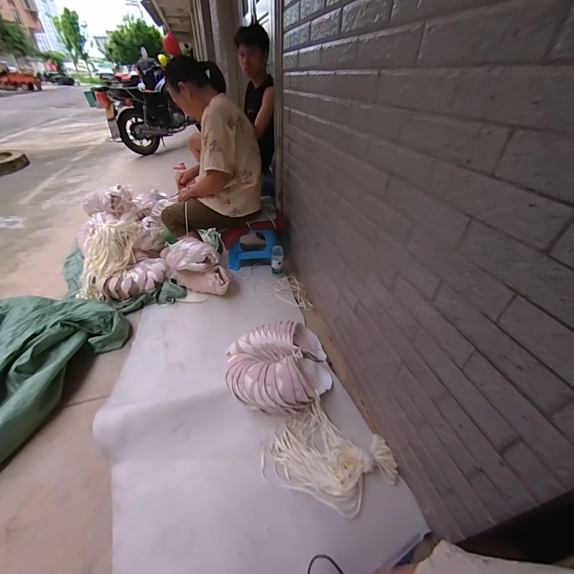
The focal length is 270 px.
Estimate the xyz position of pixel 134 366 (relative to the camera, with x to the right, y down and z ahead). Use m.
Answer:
(-0.617, 0.322, 1.078)

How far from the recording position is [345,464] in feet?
2.610

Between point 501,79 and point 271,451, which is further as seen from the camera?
point 271,451

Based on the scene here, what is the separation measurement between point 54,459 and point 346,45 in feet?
4.946

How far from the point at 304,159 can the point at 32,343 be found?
51.96 inches

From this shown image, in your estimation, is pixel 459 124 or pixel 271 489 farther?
pixel 271 489

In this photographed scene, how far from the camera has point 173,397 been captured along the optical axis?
3.175 ft

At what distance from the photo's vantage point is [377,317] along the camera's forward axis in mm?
777

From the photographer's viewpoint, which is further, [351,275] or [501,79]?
[351,275]

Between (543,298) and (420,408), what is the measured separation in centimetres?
40.6

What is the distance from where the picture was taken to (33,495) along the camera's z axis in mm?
788

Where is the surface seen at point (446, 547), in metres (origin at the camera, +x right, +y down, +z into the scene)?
(0.160, 0.263, 0.268)

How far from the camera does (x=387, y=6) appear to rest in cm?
55.9

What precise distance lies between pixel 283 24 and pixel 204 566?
1.922m

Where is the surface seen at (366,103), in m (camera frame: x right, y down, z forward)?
(0.202, -0.468, 0.679)

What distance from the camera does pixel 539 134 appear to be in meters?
0.337

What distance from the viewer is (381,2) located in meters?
0.574

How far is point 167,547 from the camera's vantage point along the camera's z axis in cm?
66.0

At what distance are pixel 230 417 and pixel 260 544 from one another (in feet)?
1.136

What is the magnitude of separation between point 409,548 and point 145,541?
0.671 meters

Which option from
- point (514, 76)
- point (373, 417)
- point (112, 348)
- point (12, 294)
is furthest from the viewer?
point (12, 294)

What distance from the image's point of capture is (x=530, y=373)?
38.9 centimetres

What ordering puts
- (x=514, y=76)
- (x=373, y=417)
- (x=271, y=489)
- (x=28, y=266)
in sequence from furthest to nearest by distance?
(x=28, y=266)
(x=373, y=417)
(x=271, y=489)
(x=514, y=76)
